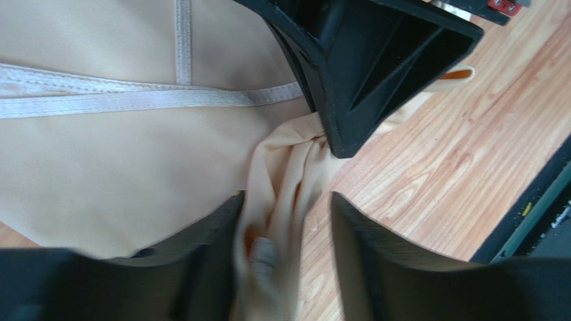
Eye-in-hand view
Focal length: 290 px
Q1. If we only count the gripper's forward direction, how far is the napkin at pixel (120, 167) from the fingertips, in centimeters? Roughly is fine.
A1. 1 cm more.

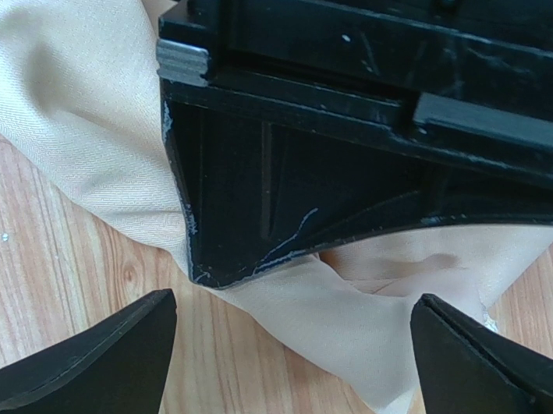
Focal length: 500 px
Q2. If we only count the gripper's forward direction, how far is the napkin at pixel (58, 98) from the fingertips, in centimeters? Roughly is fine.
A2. 6 cm more.

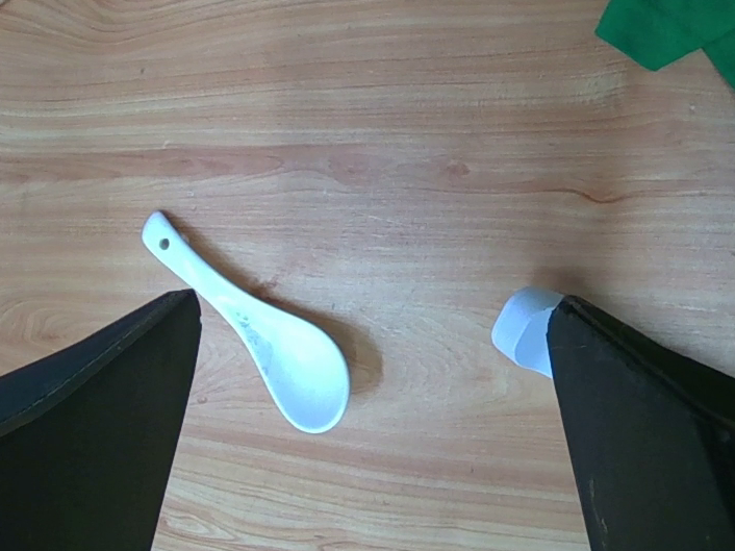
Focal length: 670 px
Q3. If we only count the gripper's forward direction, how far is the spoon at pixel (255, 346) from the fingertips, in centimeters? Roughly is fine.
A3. 8 cm more.

